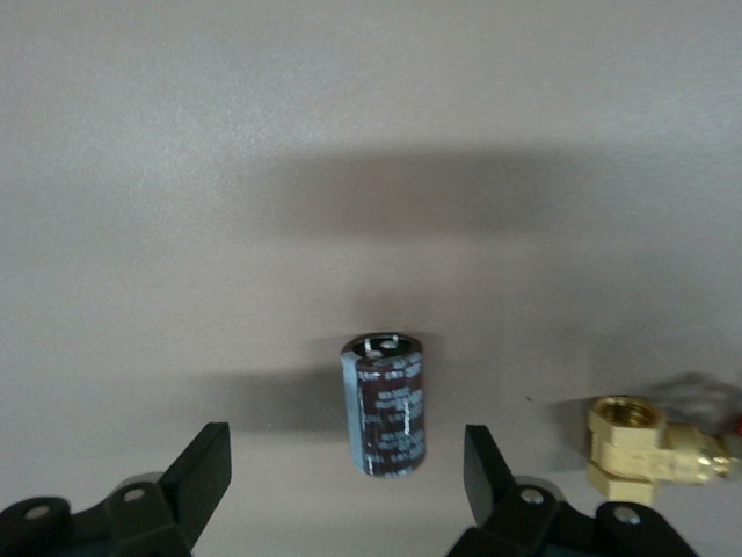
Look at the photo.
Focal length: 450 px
The estimated length of the capacitor is 5.3 centimetres.
The capacitor is approximately 2.9 centimetres in width.
The depth of the brass fitting is 16.7 centimetres.
